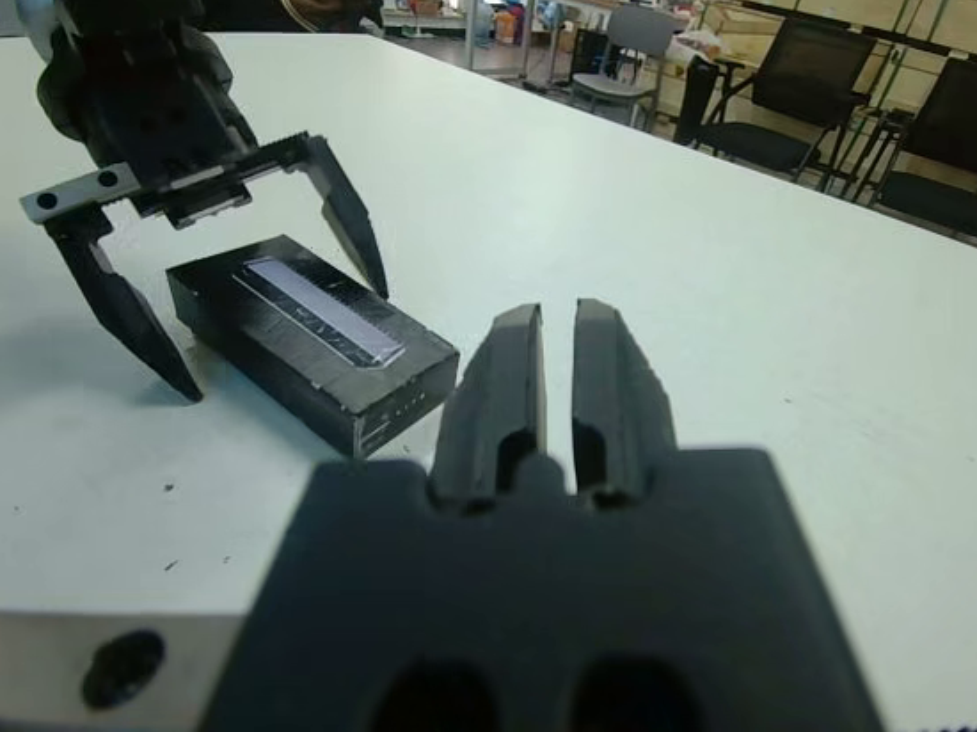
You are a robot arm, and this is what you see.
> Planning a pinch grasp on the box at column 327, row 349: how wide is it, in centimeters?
6.0
